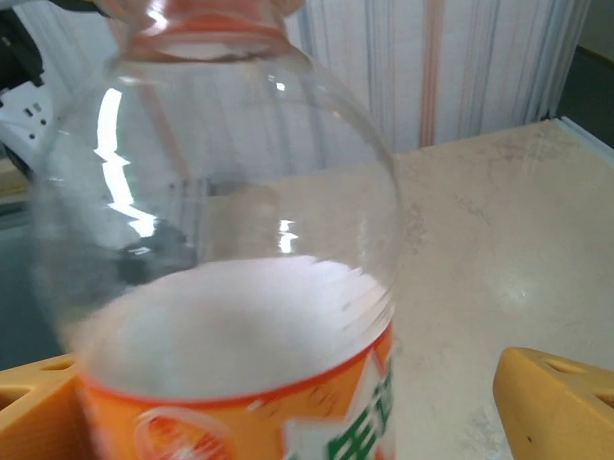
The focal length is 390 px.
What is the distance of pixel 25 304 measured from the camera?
24.80 inches

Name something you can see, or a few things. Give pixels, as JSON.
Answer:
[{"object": "bottle", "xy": [219, 237]}]

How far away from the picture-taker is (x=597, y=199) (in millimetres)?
610

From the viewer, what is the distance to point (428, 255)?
0.582 metres

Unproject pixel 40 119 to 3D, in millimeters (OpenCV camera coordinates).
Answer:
(-267, -111, 389)

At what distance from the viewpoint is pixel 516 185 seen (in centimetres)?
66.3

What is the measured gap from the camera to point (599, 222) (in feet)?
1.893

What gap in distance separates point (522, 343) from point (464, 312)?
7.3cm

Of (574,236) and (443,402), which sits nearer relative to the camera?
(443,402)

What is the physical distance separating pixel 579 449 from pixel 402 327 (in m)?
0.451

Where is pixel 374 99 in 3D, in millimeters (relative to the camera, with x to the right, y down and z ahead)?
(132, -255, 765)

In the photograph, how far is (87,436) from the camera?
78mm

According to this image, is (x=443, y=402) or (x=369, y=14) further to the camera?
(x=369, y=14)

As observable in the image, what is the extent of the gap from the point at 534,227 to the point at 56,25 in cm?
75.9

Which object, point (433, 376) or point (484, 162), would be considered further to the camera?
point (484, 162)

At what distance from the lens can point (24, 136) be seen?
14.96 inches

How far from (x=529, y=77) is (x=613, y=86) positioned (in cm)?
204.3

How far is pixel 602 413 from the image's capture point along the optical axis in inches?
2.49
